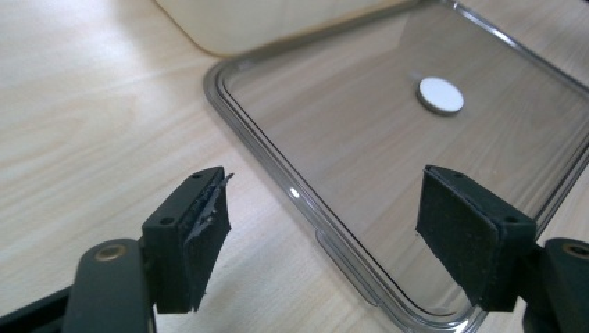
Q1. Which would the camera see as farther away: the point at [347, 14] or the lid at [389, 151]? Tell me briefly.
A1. The farther one is the point at [347, 14].

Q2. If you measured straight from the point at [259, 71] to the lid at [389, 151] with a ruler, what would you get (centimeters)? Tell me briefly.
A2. They're about 10.3 cm apart.

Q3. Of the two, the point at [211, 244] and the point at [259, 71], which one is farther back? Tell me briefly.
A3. The point at [259, 71] sits farther back.

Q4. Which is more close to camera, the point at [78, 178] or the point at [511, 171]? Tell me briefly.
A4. Pretty sure it's the point at [78, 178].

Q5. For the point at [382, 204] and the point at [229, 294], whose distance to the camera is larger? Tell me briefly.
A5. The point at [382, 204], by depth.

